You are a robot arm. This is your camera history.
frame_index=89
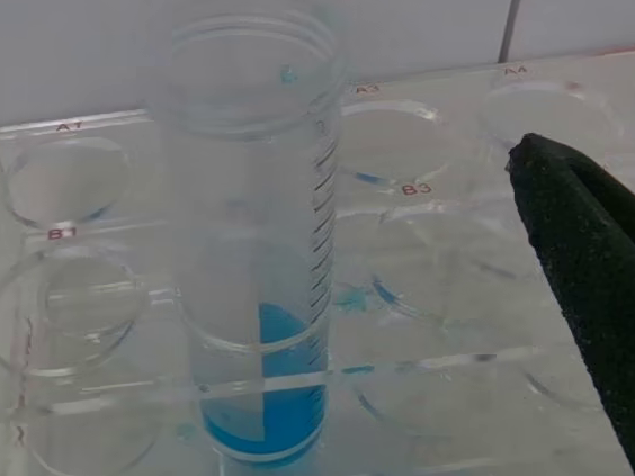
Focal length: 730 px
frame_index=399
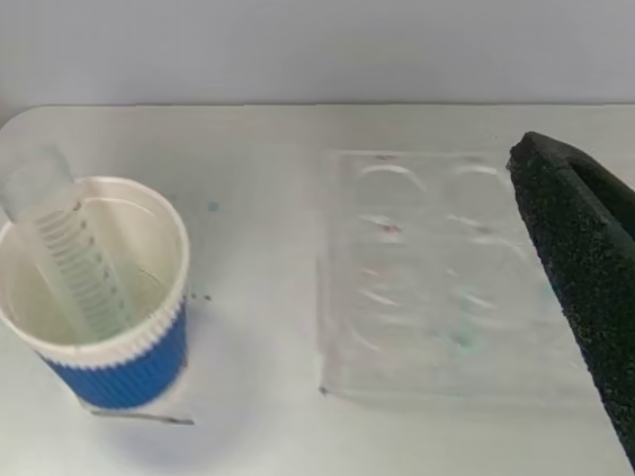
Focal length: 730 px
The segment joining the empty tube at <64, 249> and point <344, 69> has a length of 20.6cm.
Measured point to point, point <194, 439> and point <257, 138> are 18.2cm apart.
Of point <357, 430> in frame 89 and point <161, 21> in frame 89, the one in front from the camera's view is point <357, 430> in frame 89.
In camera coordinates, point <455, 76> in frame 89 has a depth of 30.8cm.
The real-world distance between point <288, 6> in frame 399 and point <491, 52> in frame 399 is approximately 11.4cm.
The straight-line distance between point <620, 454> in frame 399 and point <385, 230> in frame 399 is 13.4cm.
